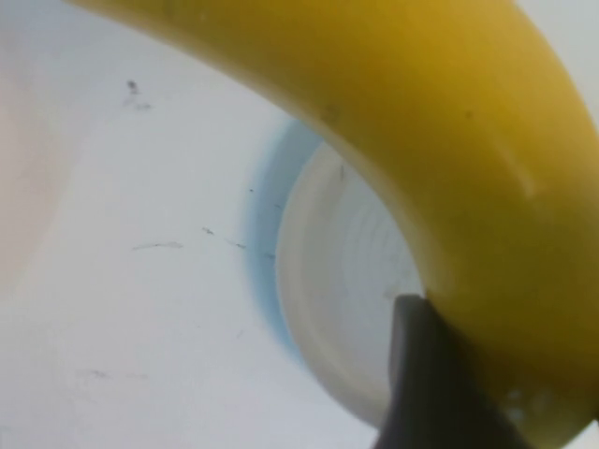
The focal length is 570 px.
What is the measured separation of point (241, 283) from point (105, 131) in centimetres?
10.7

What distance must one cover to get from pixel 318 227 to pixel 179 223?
74 millimetres

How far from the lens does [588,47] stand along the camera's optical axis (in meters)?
0.325

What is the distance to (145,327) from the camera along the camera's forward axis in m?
0.297

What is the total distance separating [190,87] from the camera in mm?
305

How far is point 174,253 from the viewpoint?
0.300 meters

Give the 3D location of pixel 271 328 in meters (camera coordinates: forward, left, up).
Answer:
(0.303, 0.014, -0.049)

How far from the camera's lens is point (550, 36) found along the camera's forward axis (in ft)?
1.057

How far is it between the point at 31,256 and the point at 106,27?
12.6 cm

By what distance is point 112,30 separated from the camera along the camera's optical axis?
301mm

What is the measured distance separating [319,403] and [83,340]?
5.03 inches

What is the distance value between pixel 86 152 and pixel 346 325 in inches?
6.47

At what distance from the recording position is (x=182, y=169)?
30.3cm

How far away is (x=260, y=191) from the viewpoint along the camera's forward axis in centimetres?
30.5

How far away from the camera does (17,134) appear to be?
0.296 meters

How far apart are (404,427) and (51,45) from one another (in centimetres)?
29.6

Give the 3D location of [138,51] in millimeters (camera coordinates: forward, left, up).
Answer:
(303, 84, 98)

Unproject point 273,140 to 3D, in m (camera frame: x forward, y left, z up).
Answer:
(0.306, 0.013, 0.052)
